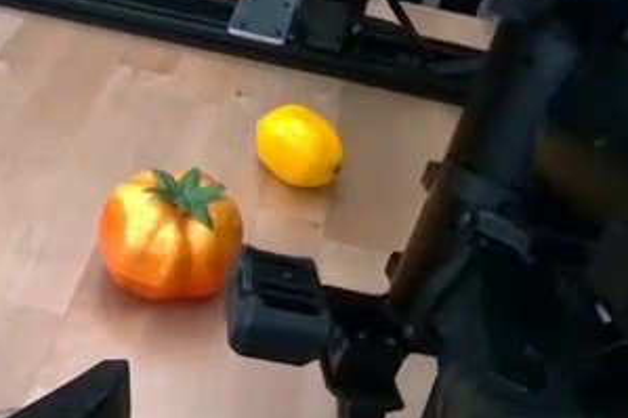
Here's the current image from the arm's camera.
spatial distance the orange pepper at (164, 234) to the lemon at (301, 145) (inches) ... 5.5
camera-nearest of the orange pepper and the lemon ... orange pepper
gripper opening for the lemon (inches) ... 2.4
